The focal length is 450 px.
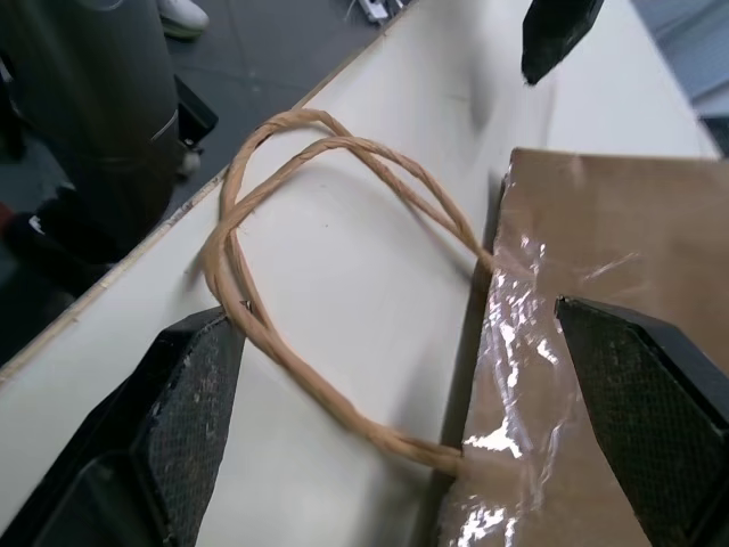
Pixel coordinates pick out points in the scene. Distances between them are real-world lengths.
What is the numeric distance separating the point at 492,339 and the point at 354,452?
0.061 m

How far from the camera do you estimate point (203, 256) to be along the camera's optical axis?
105 millimetres

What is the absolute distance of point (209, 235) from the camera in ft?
0.353

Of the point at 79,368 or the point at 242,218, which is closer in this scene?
the point at 79,368

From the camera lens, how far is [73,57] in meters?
0.258

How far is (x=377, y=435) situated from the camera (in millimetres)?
115

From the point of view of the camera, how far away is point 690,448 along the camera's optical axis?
62 millimetres

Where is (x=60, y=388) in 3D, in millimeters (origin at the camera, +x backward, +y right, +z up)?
(-79, -53, -20)

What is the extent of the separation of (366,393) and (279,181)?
0.062 metres

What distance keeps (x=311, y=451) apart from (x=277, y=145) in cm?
8.3

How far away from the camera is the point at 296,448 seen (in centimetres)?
10.3

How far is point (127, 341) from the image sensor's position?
0.089m

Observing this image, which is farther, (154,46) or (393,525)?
(154,46)

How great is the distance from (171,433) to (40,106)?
321 mm

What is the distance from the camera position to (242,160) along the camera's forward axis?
0.119m

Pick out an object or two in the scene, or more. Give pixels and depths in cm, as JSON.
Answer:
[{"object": "bag", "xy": [615, 262], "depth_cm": 15.6}, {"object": "handles", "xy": [305, 374], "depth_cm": 10.8}]

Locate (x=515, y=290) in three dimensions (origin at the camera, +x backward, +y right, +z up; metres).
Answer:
(-0.158, 0.054, -0.005)

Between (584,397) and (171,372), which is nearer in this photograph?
(171,372)
